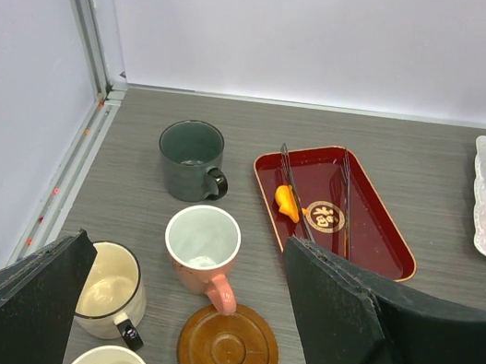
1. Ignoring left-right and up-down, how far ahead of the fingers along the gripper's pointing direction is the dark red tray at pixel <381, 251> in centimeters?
17.8cm
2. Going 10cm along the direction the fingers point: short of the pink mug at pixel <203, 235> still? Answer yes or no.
yes
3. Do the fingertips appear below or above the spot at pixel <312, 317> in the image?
above
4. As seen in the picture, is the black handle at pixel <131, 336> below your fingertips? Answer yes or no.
yes
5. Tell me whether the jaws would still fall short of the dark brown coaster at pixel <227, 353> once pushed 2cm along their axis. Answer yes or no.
yes
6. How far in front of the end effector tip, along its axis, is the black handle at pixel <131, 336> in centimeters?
4.5cm
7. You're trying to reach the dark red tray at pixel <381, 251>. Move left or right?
right
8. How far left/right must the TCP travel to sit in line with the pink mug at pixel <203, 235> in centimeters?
right by 1.5cm
